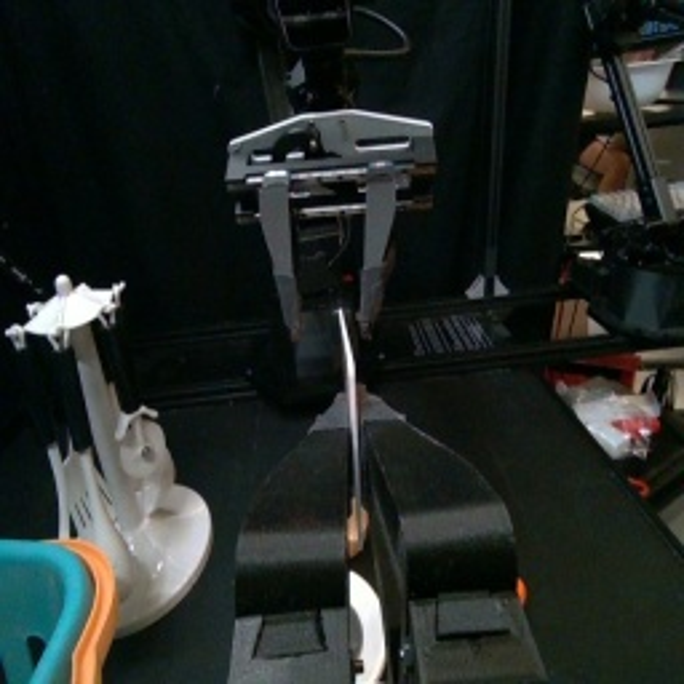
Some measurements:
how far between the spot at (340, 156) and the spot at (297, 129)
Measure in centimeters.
3.0 cm.
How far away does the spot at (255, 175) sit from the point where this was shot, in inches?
10.6 in.
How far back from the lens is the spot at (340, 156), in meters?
0.263 m.
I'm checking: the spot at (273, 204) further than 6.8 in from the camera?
Yep.
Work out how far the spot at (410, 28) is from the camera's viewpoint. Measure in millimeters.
873 mm.
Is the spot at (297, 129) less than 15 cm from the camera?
Nope.
